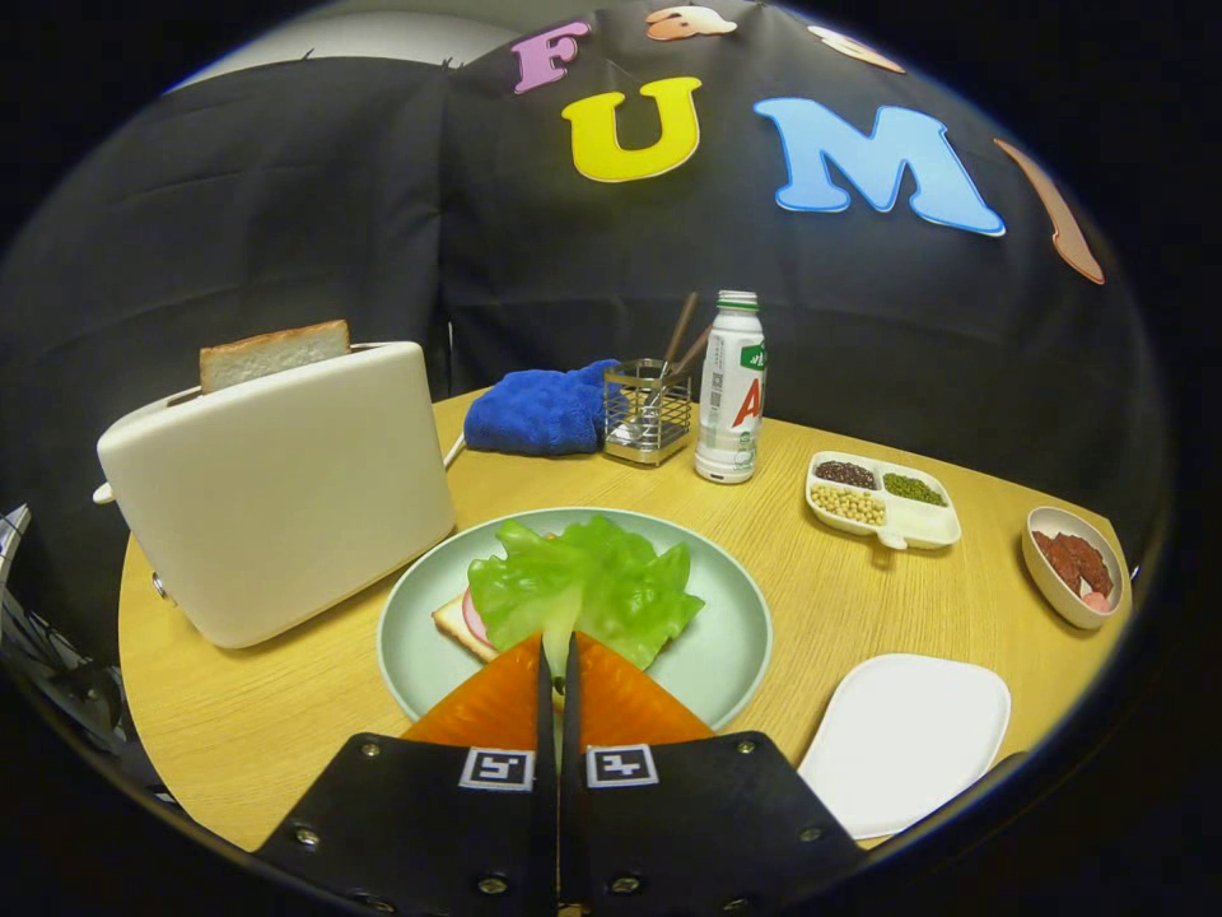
Question: To slide the white toaster away from the centre of the photo, which side of it should I push, left or right?
Answer: Right.

Question: Bucketing x into two bins where bin 0 is the right half, which does the white toaster fall in, column 1 or column 0?
Answer: Column 1.

